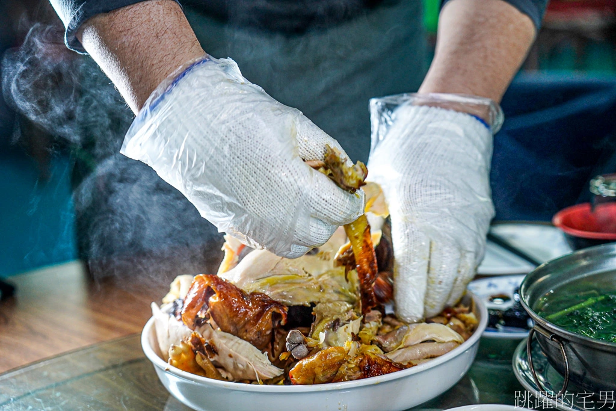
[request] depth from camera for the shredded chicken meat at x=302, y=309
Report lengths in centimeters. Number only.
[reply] 63.7
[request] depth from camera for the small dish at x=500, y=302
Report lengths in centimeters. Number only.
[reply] 78.9
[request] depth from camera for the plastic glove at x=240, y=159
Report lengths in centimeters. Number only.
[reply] 57.6
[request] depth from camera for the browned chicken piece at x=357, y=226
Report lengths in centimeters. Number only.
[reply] 64.4
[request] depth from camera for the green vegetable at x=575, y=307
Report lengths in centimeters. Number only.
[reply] 62.7
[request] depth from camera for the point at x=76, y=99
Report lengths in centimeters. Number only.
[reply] 69.9
